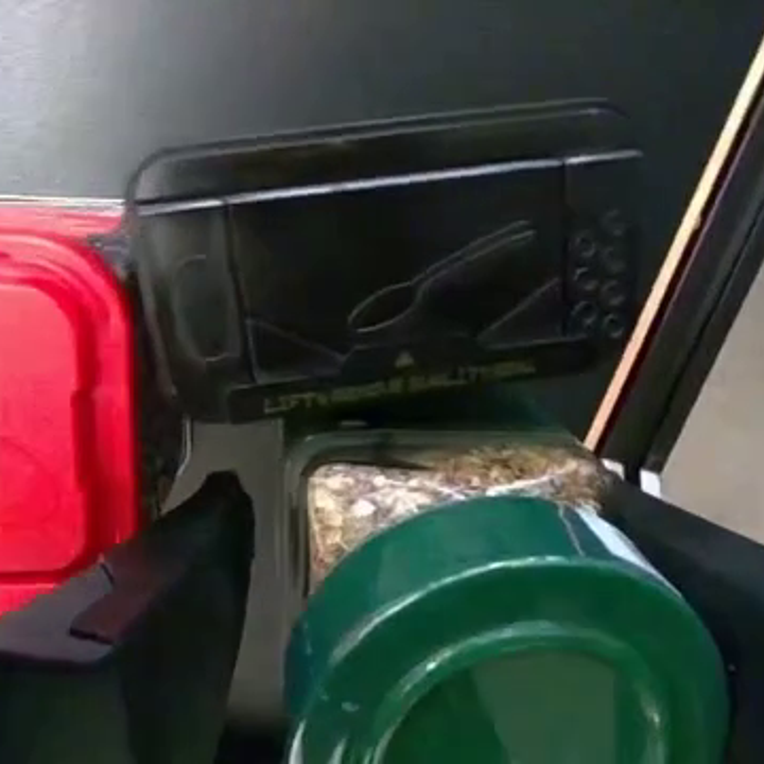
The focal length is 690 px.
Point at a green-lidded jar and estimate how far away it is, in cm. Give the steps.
Position in the image: (499, 644)
Opposite edges: (293, 630), (703, 630)
Span in the image = 703 - 293 = 410 px
True span: about 4.1 cm
Distance from the camera = focal length * true span / span in the image = 690 * 4.1 / 410 = 6.9 cm
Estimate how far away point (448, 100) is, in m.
0.151
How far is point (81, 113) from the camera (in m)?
0.142
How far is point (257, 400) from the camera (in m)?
0.078
